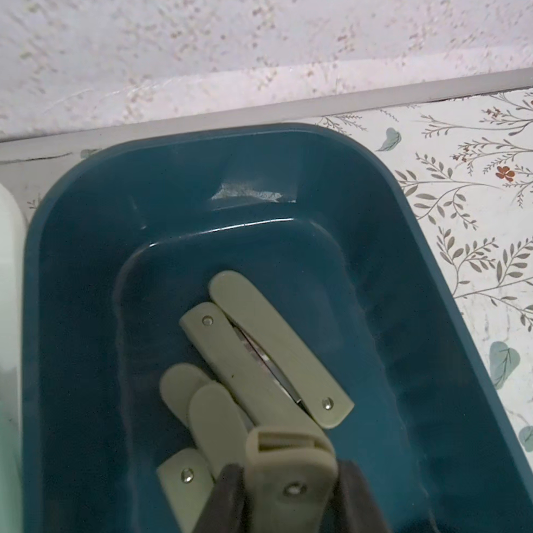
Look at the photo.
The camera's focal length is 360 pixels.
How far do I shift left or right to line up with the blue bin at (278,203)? 1.2 cm to the left
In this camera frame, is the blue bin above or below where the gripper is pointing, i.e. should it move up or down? up
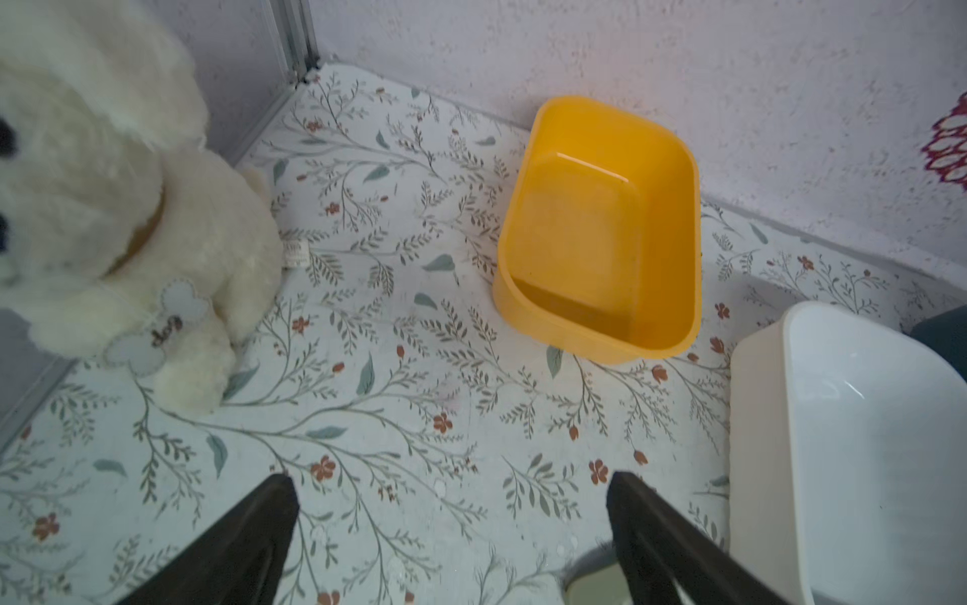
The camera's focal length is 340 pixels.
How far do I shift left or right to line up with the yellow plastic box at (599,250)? 14.2 cm to the right
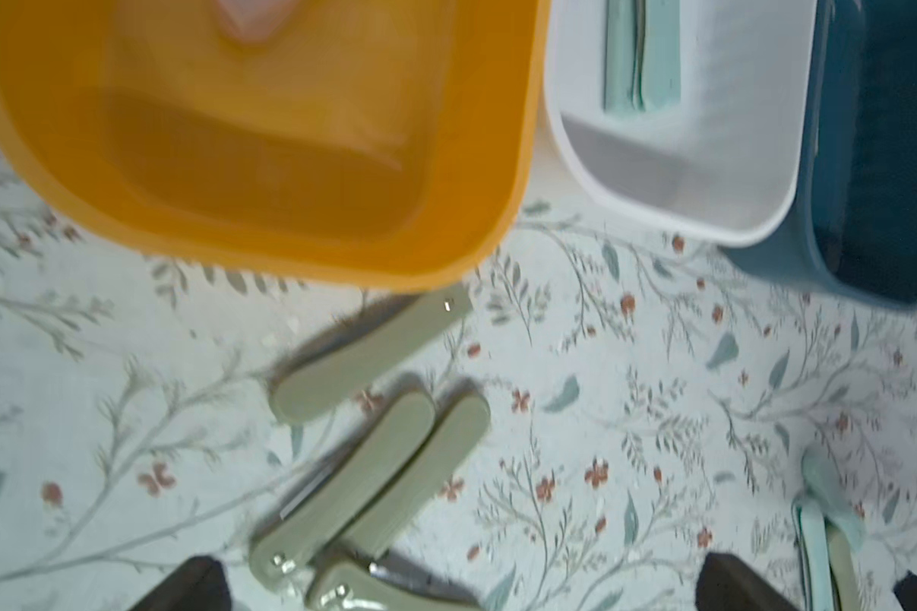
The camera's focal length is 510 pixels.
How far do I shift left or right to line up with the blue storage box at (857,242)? 28.8 cm to the right
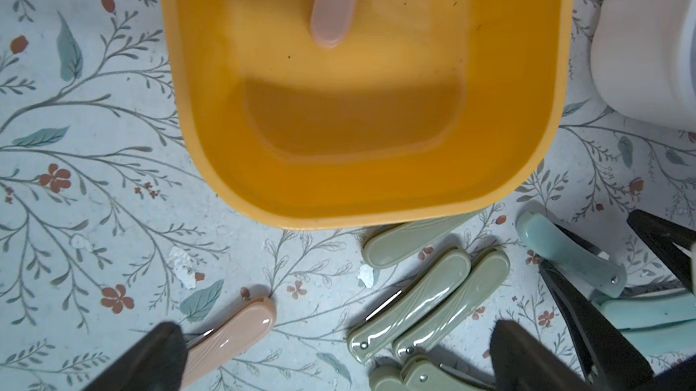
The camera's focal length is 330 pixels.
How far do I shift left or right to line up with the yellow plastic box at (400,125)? 3.2 cm to the right
